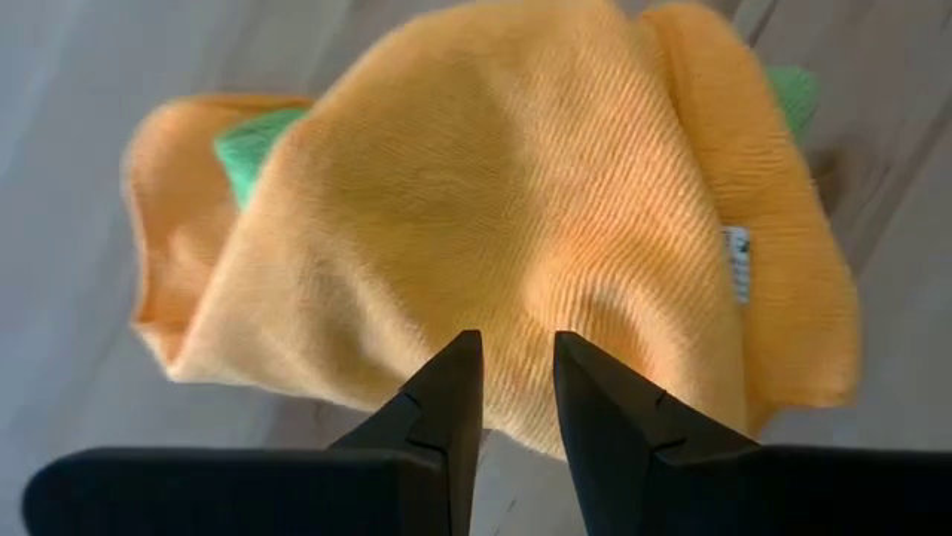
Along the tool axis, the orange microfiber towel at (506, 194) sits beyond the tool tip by 46 millimetres.
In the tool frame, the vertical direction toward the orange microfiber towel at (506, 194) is up.
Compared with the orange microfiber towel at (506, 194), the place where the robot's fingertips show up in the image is lower.
